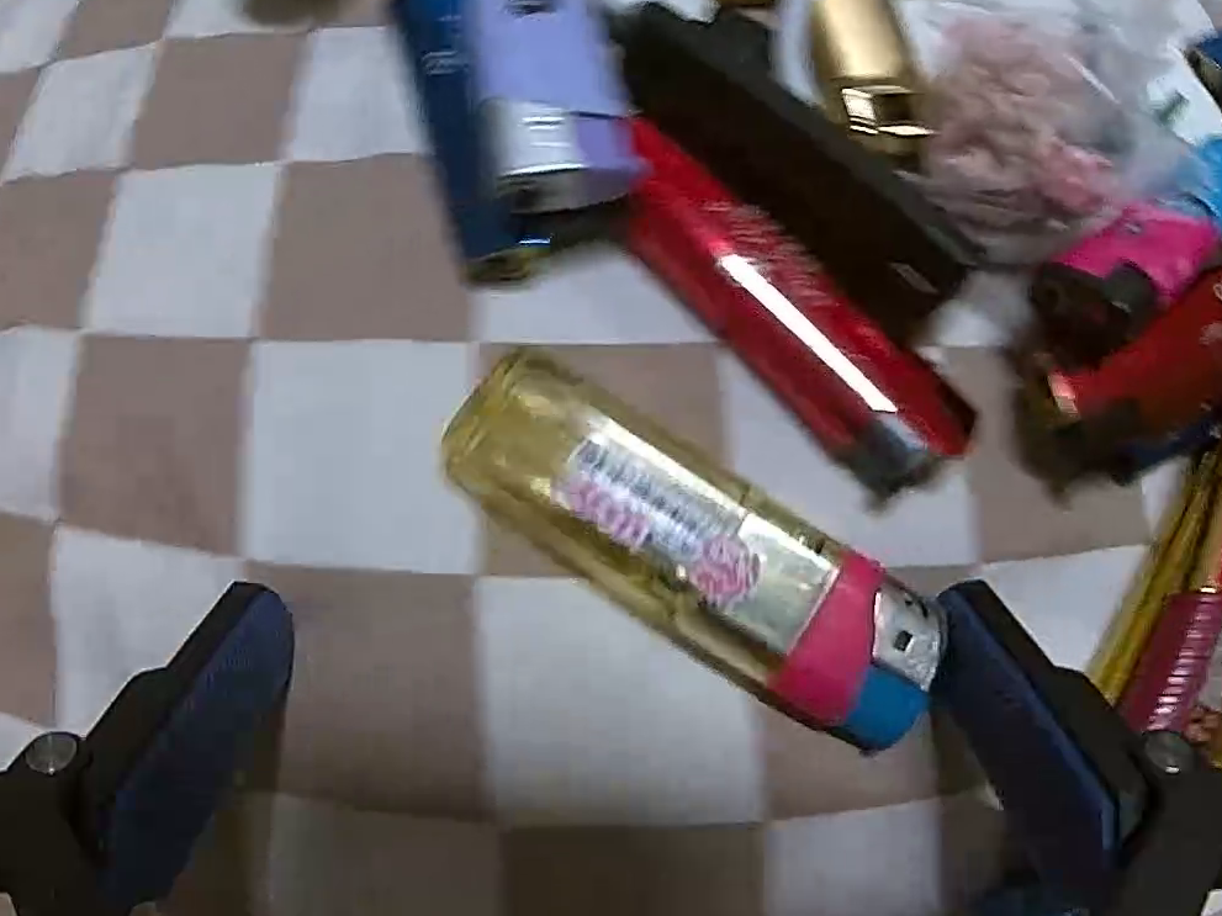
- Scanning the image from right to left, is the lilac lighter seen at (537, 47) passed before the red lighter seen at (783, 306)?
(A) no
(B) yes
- A
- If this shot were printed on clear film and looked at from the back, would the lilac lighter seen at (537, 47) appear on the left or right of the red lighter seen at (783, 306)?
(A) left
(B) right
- B
